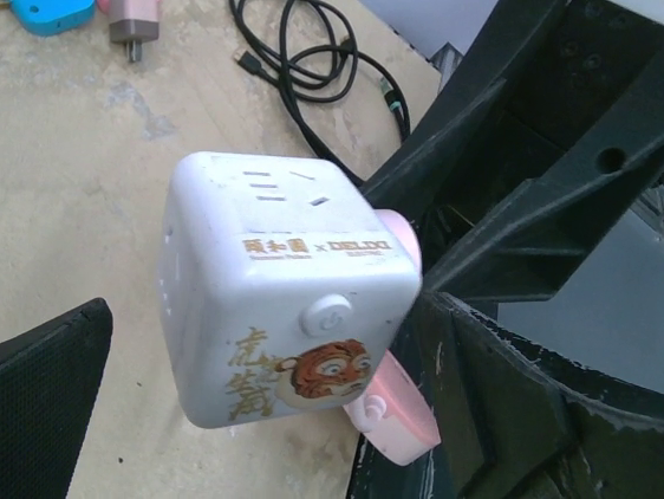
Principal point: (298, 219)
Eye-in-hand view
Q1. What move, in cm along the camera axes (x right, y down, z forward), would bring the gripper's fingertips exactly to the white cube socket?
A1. (0.6, -1.2, -3.7)

